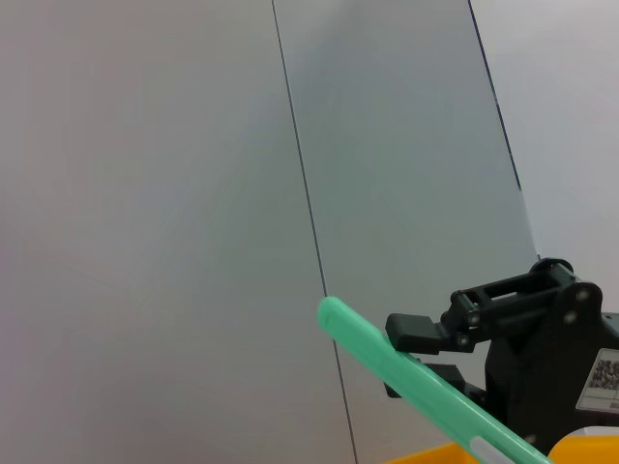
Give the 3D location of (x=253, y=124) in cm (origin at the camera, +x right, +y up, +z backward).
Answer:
(-5.9, 13.2, -70.4)

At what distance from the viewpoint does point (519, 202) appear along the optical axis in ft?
3.04

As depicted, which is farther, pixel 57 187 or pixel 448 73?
pixel 448 73

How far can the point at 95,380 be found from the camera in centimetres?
53.3

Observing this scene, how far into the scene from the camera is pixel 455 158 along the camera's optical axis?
87.7 centimetres

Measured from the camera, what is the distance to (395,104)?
2.773ft

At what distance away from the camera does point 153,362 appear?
562mm

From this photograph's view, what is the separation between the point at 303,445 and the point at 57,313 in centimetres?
27.8

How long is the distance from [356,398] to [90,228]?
33.9 cm

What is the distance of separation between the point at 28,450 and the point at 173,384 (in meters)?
0.13

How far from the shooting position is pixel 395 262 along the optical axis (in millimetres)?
754

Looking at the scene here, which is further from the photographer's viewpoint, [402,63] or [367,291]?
[402,63]

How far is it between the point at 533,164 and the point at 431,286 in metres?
0.30

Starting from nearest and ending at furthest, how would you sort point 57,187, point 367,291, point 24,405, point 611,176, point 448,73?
point 24,405 → point 57,187 → point 367,291 → point 611,176 → point 448,73

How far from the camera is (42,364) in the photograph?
51.5 cm

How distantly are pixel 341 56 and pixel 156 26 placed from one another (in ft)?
0.86

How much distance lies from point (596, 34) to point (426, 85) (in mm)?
241

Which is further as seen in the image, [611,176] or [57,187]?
[611,176]

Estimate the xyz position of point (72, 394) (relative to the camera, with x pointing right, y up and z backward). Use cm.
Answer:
(-20.2, -14.0, -52.0)

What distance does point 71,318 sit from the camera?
538mm

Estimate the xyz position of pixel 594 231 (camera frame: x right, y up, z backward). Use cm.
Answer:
(41.2, 0.4, -84.2)

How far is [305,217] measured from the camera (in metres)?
0.70

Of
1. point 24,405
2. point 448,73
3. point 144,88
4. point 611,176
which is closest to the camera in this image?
point 24,405
